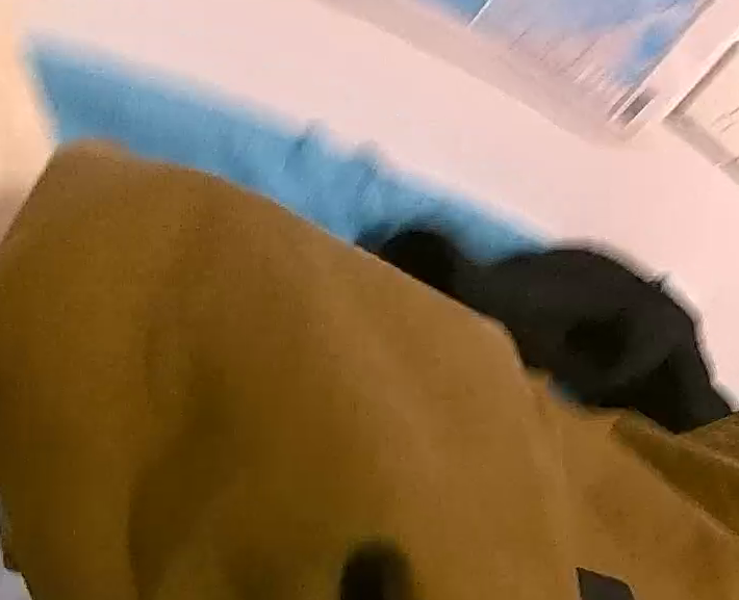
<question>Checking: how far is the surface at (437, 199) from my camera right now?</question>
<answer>0.438 m.</answer>
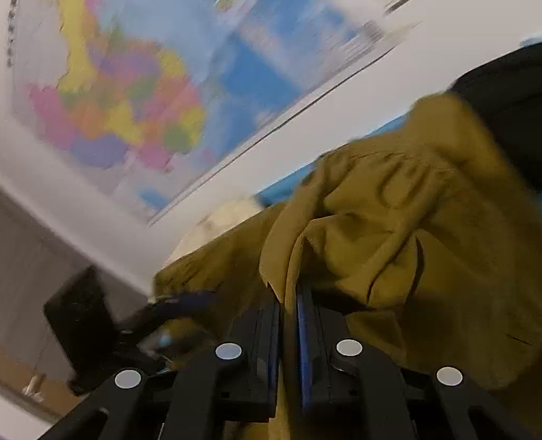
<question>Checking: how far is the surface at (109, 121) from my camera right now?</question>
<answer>0.644 m.</answer>
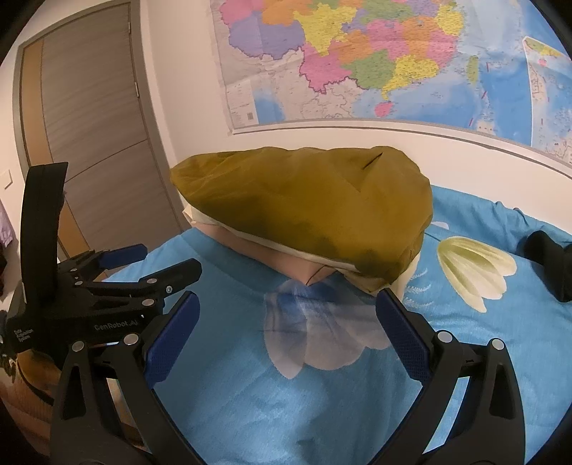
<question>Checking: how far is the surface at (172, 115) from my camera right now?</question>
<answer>0.945 m.</answer>
